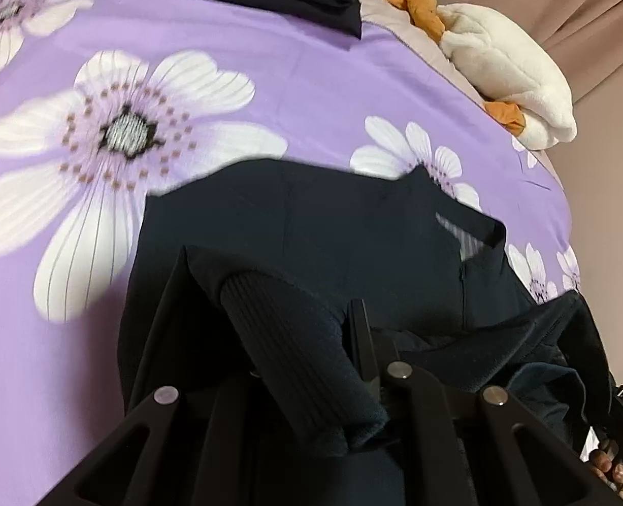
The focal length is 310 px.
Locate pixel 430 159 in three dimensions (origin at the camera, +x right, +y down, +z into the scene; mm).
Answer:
(161, -126, 386)

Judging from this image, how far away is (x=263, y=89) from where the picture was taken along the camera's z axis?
270 millimetres

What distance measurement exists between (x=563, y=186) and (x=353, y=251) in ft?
4.393

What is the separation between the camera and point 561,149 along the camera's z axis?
1.031 metres

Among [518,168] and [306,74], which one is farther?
[518,168]

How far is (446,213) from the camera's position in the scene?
12.75 inches

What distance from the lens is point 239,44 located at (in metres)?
0.276

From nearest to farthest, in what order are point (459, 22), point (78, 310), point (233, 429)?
1. point (233, 429)
2. point (78, 310)
3. point (459, 22)

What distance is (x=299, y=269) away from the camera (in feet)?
0.665

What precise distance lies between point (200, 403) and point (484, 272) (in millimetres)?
323

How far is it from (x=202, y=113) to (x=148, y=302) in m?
0.160

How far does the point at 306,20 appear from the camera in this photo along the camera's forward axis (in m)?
0.340

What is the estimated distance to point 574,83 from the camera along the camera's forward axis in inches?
34.29

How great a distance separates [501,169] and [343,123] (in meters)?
0.418

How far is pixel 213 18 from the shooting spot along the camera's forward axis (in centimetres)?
26.9

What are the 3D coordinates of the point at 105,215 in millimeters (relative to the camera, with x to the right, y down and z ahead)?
(-124, -19, 155)

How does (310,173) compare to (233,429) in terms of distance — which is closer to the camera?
(233,429)

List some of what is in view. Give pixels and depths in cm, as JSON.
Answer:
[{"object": "large dark navy garment", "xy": [334, 225], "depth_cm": 22.8}, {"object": "white plush duck", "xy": [512, 62], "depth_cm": 47.3}, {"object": "purple flowered bedspread", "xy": [283, 67], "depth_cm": 30.0}]
